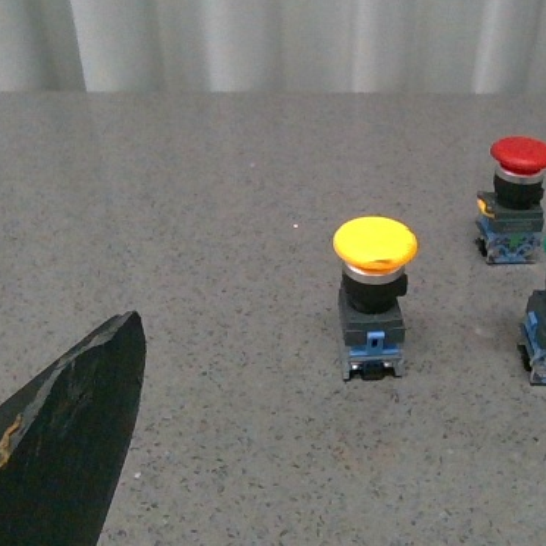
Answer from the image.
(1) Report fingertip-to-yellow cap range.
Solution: The distance separating the yellow cap from the fingertips is 168 millimeters.
